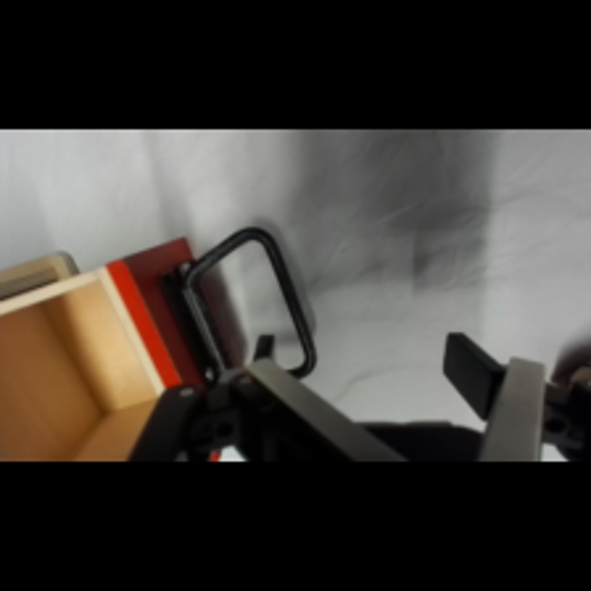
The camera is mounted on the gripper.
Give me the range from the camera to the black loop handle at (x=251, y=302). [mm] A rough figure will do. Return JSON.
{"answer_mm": 232}
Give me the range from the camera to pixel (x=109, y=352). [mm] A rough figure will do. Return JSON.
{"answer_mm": 247}
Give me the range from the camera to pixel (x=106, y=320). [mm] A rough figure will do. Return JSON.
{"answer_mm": 240}
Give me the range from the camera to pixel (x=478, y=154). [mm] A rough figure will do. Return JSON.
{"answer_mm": 190}
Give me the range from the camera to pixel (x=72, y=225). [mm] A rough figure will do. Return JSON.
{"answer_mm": 229}
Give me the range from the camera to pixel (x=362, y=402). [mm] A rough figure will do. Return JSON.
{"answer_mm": 245}
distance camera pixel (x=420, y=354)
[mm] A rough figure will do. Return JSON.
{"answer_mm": 229}
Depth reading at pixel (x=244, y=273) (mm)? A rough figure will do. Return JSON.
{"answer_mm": 226}
